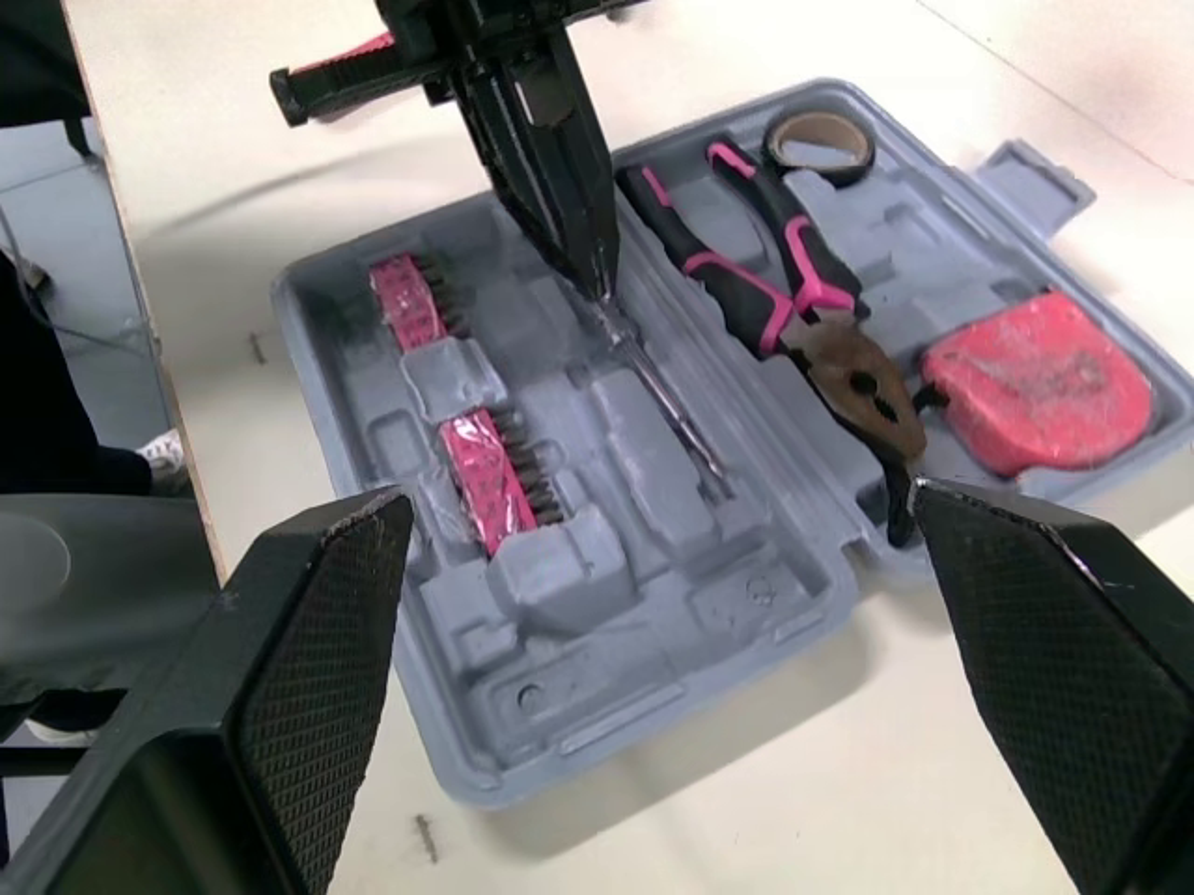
[request] How wide is the pink tape measure seen at (1034,383), for grasping purposes?
[reply] 5.8 centimeters
[request] distance camera the tape roll seen at (818,140)
[reply] 29.6 centimeters
[request] distance from camera to the pink tape measure seen at (1034,383)?
[reply] 21.9 centimeters
